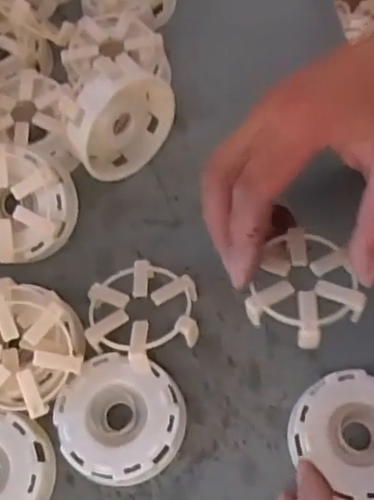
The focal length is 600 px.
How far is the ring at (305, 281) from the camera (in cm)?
30.3
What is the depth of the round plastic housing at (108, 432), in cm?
31.7
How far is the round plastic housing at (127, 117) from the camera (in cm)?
36.0
